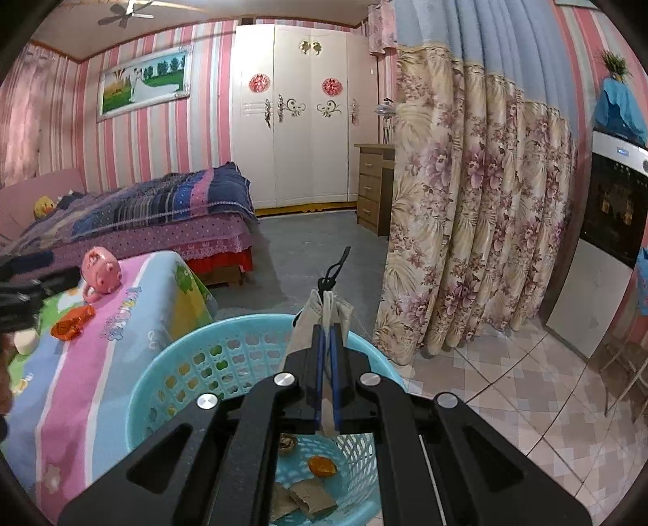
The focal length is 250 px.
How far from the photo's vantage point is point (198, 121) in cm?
231.4

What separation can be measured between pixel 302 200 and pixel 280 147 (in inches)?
24.51

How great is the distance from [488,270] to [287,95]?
237.3 cm

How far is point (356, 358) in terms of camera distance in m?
0.096

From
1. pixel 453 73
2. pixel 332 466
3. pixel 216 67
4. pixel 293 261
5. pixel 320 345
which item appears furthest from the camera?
pixel 216 67

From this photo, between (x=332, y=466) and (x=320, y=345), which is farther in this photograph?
(x=332, y=466)

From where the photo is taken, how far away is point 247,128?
2.073 meters

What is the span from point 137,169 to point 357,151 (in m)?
2.690

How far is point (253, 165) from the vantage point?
7.404ft

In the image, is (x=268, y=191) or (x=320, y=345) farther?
(x=268, y=191)

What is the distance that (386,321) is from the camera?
0.729 m

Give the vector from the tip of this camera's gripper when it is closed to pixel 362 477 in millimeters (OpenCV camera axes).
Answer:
(40, 199, 71)

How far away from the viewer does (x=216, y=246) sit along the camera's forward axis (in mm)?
1087

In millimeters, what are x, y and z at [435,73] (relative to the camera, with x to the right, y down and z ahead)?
(242, -423, 385)

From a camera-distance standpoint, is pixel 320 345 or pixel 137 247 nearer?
pixel 320 345

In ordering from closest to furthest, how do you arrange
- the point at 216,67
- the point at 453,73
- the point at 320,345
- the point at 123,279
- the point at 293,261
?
the point at 320,345 < the point at 123,279 < the point at 453,73 < the point at 293,261 < the point at 216,67

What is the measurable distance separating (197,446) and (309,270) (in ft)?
4.651

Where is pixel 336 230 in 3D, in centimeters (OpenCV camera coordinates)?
(9.9, -30.5, 212.7)

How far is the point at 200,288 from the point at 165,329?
292 mm

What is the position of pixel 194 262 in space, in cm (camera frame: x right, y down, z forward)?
(-63.2, -1.5, 109.0)

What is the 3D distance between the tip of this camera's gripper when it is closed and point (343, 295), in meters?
1.116

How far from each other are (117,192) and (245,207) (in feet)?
5.560

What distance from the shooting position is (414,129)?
19.29 inches

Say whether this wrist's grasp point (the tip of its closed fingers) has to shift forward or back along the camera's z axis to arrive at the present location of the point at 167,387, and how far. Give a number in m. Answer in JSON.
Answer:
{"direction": "forward", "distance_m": 0.070}

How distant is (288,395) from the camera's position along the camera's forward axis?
0.238 ft

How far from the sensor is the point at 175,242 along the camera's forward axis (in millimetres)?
1014

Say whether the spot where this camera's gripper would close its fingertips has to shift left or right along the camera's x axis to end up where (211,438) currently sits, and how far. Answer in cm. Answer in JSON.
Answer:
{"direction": "left", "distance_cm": 3.3}
